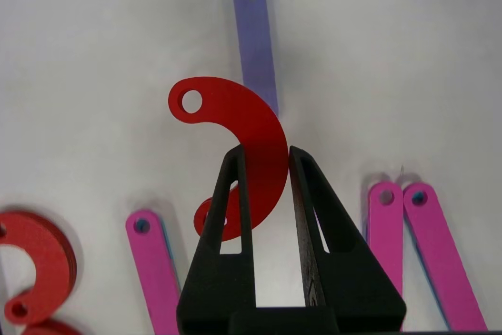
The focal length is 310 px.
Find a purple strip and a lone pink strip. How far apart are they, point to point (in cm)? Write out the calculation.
Purple strip: pixel (256, 53), depth ≈ 17.3 cm
Lone pink strip: pixel (154, 271), depth ≈ 18.1 cm
Offset in the image plane ≈ 14.0 cm
Depth offset = 18.1 - 17.3 = 0.8 cm
Total distance = √(offset in the image plane² + depth offset²) = √(14.0² + 0.8²) = 14.0 cm
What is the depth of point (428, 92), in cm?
18.3
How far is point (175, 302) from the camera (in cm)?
18.4
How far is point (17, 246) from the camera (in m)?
0.18
